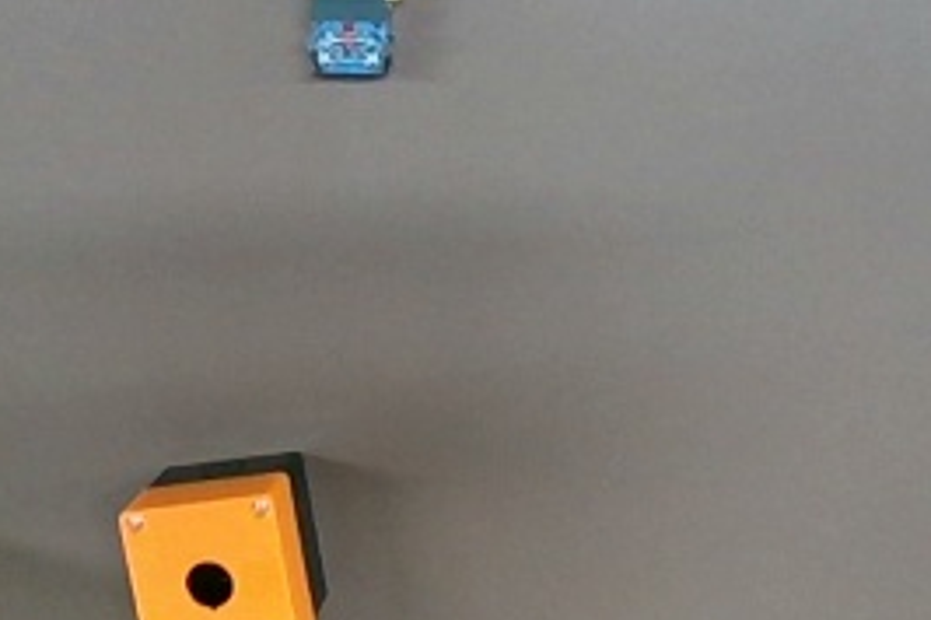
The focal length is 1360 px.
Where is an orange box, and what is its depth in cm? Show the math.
Location: (218, 544)
Opposite edges: (132, 579), (315, 548)
Apparent size = √((315 - 132)² + (579 - 548)²) = 186 px
Actual size ≈ 8.3 cm
Depth = focal length · actual size / apparent size = 1360 · 8.3 / 186 = 60.7 cm
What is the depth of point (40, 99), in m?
0.648
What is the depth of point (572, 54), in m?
0.633
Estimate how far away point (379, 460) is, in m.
0.668
